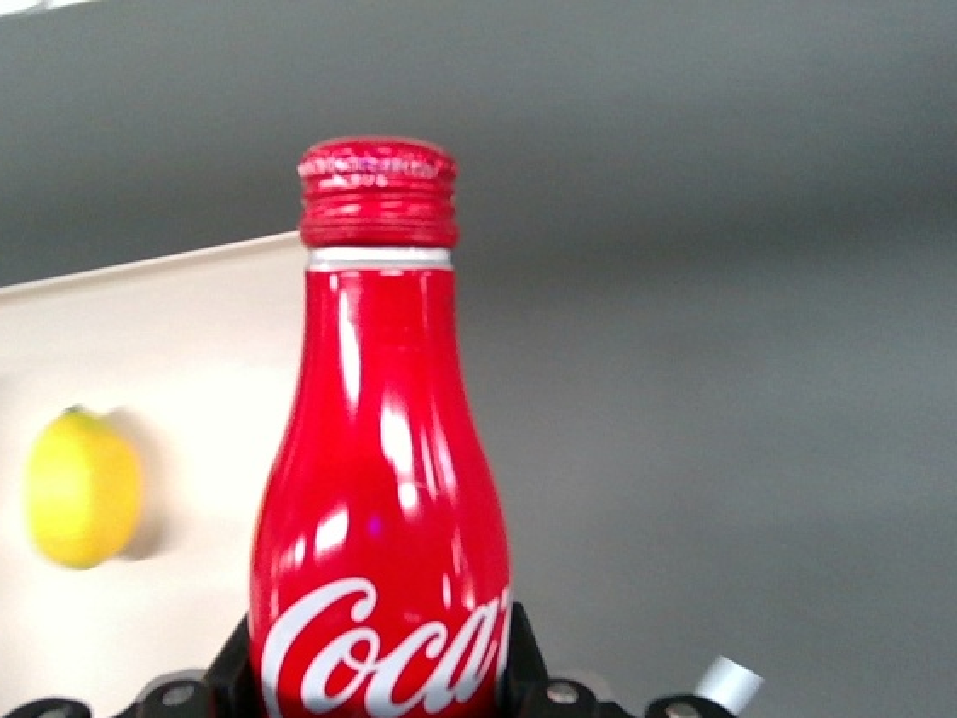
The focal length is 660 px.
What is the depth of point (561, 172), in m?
0.357
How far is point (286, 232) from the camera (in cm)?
36.8
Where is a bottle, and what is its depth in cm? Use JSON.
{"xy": [380, 579], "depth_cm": 9.9}
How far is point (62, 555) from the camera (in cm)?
32.1
